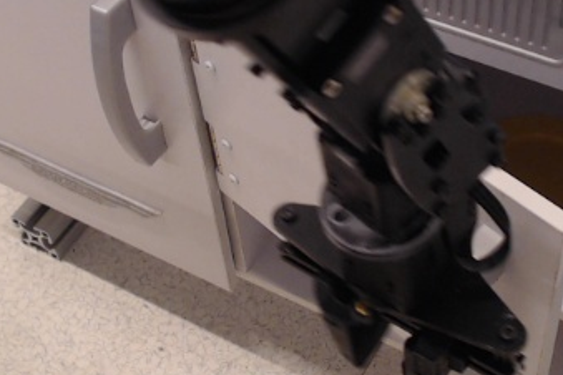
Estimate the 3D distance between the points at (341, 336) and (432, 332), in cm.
5.1
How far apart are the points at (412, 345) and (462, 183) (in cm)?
8.1
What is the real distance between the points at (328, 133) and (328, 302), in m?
0.101
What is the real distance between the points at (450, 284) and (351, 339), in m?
0.060
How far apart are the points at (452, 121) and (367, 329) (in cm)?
15.2
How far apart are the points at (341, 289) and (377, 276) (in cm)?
3.8
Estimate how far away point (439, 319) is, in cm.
33.7
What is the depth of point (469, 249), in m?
0.353
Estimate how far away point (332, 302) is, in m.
0.366
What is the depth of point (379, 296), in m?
0.344
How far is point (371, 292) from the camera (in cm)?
34.6
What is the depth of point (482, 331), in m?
0.333
